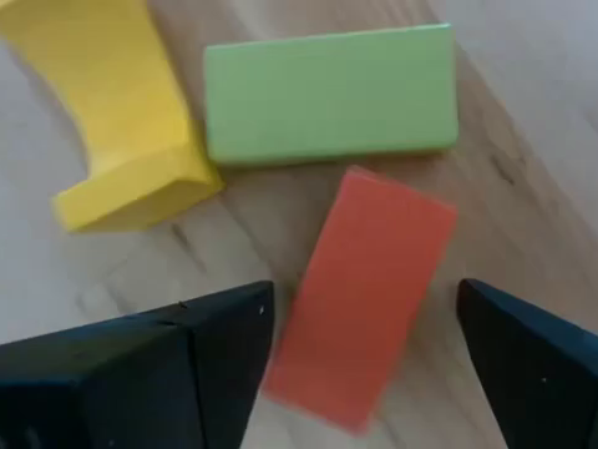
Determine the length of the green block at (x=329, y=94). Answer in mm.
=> 59
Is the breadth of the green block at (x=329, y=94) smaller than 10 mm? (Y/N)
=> N
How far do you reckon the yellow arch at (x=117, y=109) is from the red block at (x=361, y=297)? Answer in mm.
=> 72
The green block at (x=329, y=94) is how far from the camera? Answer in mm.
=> 95
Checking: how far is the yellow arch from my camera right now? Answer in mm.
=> 93
